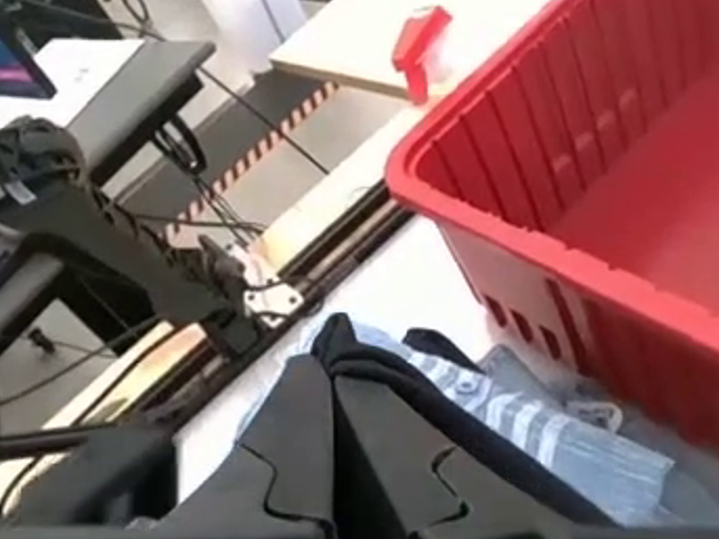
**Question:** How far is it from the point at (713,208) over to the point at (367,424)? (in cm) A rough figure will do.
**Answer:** 68

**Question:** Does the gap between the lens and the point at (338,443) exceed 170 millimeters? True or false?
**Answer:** false

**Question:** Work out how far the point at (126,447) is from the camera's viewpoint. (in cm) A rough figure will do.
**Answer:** 21

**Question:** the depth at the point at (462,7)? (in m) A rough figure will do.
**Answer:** 1.08

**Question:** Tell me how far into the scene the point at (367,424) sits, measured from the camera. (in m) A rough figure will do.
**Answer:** 0.08

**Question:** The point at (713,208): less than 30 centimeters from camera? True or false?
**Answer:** false

